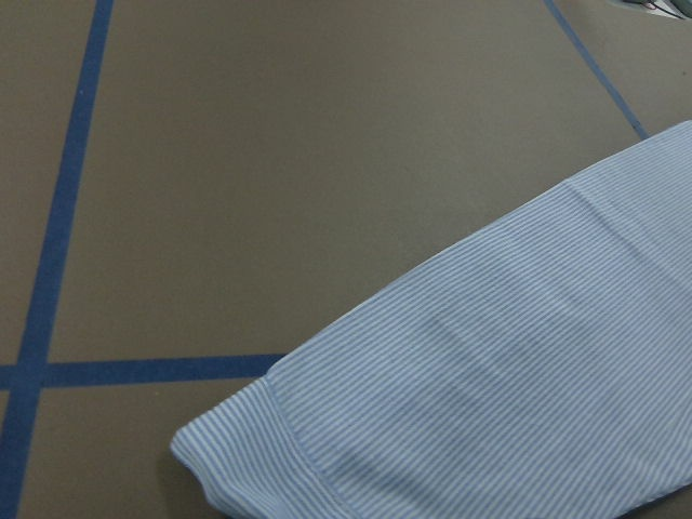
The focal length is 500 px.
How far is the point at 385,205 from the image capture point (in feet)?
0.92

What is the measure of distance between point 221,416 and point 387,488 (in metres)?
0.07

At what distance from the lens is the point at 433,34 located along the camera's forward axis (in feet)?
1.34

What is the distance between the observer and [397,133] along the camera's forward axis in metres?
0.32

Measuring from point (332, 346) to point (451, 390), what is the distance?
5.6 centimetres

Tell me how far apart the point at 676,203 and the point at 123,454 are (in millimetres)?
374

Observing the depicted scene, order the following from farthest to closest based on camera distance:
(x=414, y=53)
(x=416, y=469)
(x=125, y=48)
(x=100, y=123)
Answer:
(x=414, y=53) → (x=125, y=48) → (x=100, y=123) → (x=416, y=469)

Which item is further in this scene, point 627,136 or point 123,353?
point 627,136

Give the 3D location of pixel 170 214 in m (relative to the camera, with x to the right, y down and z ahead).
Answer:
(-0.084, -0.023, 0.241)

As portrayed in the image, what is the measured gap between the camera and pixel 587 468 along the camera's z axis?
21.6 centimetres

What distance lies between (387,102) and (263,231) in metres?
0.15

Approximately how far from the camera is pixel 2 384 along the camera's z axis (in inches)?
7.08

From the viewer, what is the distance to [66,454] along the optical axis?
0.17 meters

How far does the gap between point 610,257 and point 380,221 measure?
144mm

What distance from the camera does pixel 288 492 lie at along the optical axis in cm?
17.7

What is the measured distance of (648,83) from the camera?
458mm

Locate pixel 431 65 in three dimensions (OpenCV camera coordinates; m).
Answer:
(0.064, -0.149, 0.379)

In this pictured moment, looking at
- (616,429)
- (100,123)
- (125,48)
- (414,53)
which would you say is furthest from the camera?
(414,53)

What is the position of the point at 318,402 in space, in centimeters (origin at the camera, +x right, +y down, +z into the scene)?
(-1.1, 5.6, 20.0)

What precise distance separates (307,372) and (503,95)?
279mm

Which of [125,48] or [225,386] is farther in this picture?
[125,48]

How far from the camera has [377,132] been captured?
31.7 cm

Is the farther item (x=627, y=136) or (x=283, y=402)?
(x=627, y=136)
